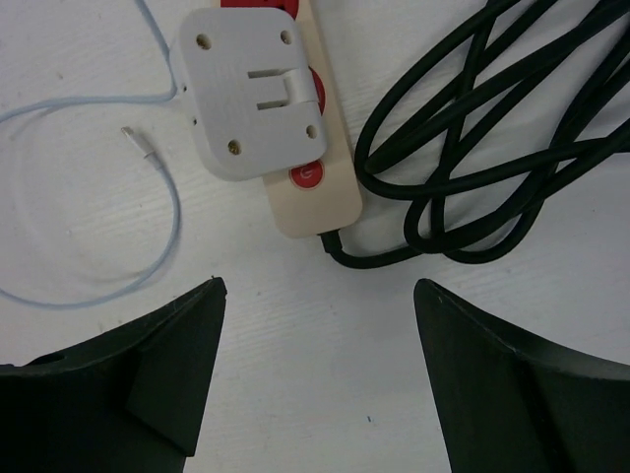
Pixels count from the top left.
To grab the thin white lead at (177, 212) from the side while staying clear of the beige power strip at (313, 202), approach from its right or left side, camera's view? left
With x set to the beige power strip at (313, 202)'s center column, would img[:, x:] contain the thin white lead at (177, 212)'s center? no
